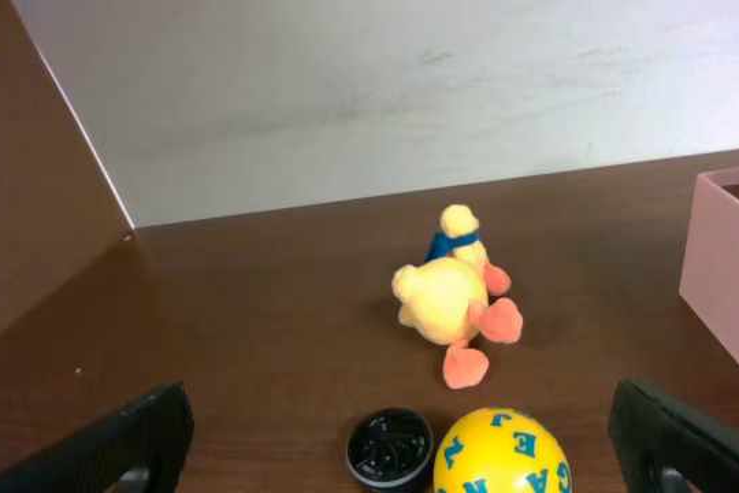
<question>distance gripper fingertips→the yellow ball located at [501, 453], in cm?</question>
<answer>about 13.8 cm</answer>
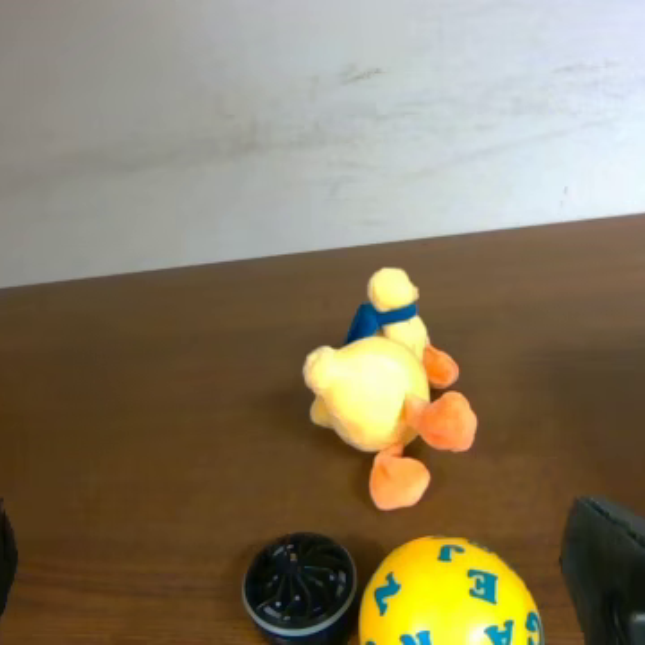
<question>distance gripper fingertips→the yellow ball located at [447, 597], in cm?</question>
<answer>about 13.9 cm</answer>
